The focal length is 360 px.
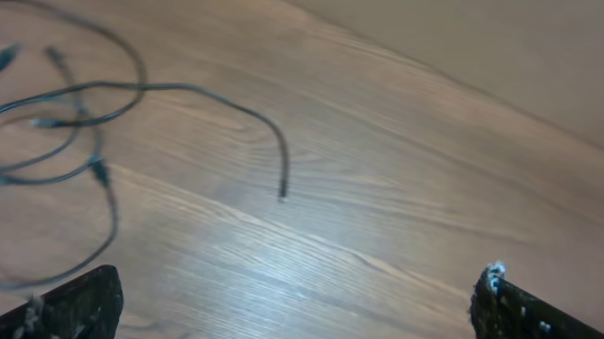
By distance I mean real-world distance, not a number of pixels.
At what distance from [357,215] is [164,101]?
328 mm

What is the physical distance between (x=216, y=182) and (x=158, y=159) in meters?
0.084

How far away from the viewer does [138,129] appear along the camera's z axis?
494 millimetres

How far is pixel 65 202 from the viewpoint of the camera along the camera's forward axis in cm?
44.3

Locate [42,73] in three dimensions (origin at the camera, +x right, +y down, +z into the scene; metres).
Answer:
(-0.351, -0.130, 0.481)

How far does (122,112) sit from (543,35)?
63.9 centimetres

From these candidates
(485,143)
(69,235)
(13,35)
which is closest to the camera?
(69,235)

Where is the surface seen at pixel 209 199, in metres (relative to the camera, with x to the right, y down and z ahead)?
(-0.126, 0.041, 0.493)

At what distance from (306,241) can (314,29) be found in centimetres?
36.7

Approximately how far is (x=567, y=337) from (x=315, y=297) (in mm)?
454

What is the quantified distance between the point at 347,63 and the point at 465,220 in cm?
33.1

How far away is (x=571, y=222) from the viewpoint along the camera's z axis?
660 millimetres

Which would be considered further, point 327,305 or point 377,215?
point 377,215

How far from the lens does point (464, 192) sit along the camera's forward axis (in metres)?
0.613

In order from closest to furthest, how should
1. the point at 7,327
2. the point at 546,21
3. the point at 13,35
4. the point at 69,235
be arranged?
the point at 7,327, the point at 69,235, the point at 13,35, the point at 546,21

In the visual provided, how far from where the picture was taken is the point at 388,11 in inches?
23.36

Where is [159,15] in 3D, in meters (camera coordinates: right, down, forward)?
(-0.222, -0.241, 0.554)

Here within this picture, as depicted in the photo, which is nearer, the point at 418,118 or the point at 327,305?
the point at 327,305

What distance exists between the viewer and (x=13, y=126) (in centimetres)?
45.2

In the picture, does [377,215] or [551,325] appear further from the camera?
[377,215]

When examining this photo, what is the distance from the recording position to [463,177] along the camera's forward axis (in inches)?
24.49

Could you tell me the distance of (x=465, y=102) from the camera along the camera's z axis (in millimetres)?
675

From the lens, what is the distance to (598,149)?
0.739m
